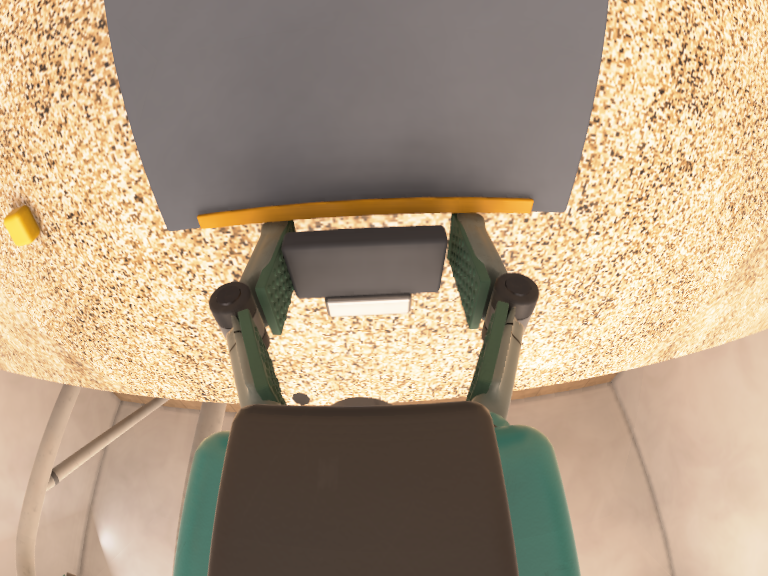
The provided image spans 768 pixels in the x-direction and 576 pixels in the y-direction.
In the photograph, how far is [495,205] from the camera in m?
0.13

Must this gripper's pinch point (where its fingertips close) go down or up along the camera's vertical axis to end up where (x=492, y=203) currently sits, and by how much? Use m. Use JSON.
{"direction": "up", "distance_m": 0.019}

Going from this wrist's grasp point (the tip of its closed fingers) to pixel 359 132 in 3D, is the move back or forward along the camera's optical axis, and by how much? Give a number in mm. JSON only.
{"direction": "back", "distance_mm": 28}

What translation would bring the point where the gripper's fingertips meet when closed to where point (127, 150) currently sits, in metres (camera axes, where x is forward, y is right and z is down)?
(0.010, -0.146, -0.065)

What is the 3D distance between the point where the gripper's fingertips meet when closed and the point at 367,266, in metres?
0.01

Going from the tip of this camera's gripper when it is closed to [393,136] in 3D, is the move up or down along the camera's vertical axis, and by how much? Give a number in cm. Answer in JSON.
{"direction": "up", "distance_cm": 3.8}

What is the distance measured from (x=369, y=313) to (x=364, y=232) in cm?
3.8

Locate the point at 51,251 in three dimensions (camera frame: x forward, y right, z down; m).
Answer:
(0.183, -0.280, -0.031)

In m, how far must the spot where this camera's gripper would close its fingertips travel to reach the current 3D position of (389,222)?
0.07

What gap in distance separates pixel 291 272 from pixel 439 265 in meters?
0.06

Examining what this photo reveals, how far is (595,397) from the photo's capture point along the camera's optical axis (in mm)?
2213

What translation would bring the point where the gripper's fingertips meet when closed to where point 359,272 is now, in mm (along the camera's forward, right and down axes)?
(-10, -5, 9)

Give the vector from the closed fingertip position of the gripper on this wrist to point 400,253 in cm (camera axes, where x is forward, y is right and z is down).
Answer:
(-1.6, 1.0, 0.3)

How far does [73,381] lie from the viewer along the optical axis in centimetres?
33.1

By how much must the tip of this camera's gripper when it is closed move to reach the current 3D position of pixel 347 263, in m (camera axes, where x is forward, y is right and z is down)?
(-0.014, -0.009, 0.006)

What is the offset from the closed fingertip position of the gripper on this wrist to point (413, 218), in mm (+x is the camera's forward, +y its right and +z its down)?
(59, 22, -26)

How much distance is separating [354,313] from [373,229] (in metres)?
0.04

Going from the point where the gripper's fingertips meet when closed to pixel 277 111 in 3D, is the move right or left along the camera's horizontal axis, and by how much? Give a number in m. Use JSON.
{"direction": "left", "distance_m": 0.032}

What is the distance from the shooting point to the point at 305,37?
0.08m

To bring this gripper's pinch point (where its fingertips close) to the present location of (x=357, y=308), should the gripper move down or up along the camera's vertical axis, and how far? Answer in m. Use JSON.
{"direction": "down", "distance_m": 0.024}
